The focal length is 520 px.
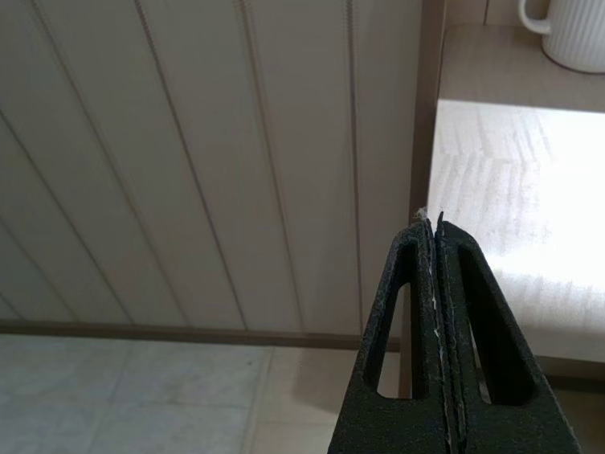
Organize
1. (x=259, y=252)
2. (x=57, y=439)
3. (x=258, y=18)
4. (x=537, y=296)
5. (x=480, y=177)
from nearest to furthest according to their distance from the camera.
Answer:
(x=537, y=296) → (x=480, y=177) → (x=258, y=18) → (x=259, y=252) → (x=57, y=439)

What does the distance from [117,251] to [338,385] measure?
47.8 centimetres

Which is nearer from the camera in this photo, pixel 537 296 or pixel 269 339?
pixel 537 296

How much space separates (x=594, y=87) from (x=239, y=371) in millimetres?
856

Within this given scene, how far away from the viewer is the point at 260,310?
3.425ft

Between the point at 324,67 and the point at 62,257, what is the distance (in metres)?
0.631

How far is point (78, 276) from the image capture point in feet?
3.446

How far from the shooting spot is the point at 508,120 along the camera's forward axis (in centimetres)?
42.7

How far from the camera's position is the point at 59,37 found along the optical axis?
688 millimetres

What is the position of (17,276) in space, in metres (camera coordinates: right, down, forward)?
(-0.535, 0.096, 1.087)

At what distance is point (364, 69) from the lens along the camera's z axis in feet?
2.098

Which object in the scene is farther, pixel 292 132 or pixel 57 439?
pixel 57 439

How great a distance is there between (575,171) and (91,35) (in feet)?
1.869

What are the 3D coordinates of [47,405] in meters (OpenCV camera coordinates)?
(-0.499, 0.352, 1.107)

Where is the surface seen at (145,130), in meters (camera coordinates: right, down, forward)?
(-0.211, -0.131, 0.769)

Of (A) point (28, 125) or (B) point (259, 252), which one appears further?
(B) point (259, 252)

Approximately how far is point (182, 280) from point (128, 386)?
0.269 meters

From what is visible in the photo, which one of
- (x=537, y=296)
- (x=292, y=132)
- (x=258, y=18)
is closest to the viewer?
(x=537, y=296)

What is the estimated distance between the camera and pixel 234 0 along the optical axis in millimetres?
611

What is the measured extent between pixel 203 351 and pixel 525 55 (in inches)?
34.36

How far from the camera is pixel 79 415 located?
108.1 centimetres

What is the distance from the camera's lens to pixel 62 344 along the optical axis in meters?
1.199

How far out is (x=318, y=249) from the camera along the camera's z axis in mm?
890
